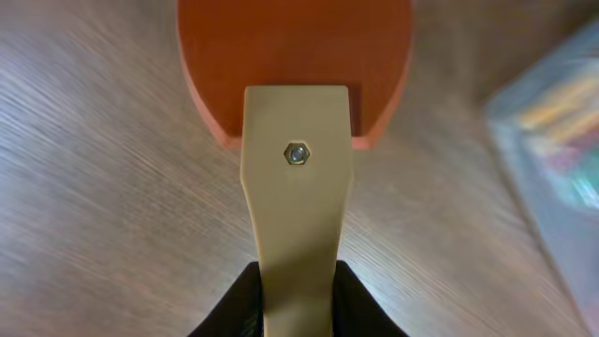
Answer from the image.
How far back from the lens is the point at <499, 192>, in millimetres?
Approx. 191 millimetres
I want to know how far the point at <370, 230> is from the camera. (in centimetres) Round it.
Approx. 19 centimetres
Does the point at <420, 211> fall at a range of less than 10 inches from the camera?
Yes
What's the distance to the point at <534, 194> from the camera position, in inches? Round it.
Approx. 8 inches
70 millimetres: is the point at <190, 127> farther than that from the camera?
Yes
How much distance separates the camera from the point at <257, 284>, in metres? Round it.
Approx. 0.08 metres
